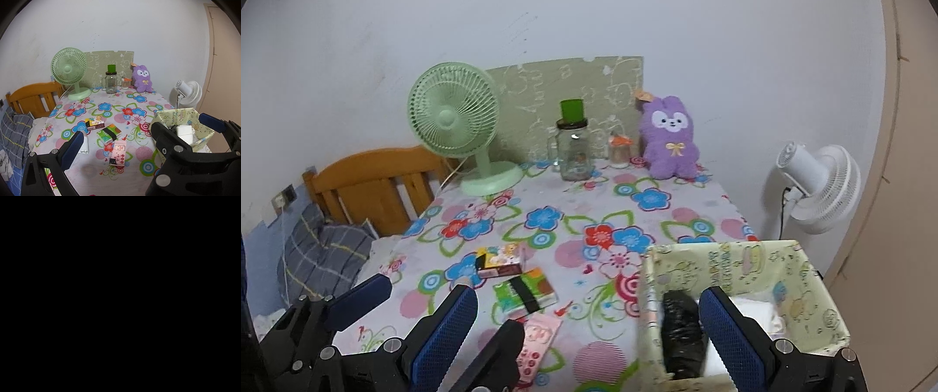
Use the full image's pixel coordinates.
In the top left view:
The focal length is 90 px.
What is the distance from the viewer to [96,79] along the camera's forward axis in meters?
0.685

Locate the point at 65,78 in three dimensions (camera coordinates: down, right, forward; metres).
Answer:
(-0.145, -0.301, 0.421)

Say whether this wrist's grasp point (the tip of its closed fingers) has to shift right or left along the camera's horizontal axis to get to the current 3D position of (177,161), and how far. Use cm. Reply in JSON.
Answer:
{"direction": "right", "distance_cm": 3.6}

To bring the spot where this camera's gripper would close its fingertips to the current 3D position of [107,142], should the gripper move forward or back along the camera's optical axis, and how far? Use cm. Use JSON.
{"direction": "forward", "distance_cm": 14.8}

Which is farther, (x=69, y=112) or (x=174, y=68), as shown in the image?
(x=174, y=68)

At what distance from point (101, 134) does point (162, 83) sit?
0.760 meters

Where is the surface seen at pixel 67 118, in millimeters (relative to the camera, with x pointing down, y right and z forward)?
(65, -254, 386)

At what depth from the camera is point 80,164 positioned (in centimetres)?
21.8

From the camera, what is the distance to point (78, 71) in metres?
0.426

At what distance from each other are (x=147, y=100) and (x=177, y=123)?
26.1 centimetres

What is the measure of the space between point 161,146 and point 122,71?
0.696 m

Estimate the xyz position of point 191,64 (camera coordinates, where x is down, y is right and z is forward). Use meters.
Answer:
(-0.461, 0.789, 0.742)

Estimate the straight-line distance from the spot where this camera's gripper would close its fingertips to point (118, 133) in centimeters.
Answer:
18.6

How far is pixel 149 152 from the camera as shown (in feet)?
0.862

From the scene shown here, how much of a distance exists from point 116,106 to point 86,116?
159 mm

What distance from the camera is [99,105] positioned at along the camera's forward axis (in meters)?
0.494

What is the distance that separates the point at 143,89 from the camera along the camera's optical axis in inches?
24.87

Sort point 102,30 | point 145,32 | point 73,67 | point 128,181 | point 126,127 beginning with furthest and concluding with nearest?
point 145,32, point 102,30, point 73,67, point 126,127, point 128,181

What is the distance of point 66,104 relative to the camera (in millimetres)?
496

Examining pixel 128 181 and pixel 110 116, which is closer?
pixel 128 181

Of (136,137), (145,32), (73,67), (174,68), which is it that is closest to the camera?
(136,137)

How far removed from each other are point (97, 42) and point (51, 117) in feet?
1.866

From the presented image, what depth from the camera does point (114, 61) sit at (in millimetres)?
639

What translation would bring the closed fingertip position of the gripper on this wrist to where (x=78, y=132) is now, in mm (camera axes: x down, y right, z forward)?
(-1, -53, -27)

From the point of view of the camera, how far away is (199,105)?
97.8cm

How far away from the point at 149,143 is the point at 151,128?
0.232 meters

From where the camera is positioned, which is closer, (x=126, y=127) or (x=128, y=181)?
(x=128, y=181)
